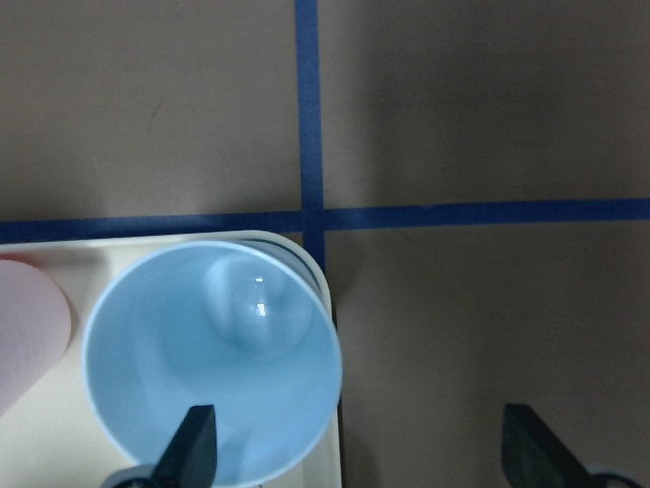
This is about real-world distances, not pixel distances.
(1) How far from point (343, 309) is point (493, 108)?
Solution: My estimate is 11.3 centimeters.
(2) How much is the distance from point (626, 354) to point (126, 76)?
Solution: My estimate is 26.5 centimeters.
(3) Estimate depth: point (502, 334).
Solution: 22.3 centimeters, roughly.
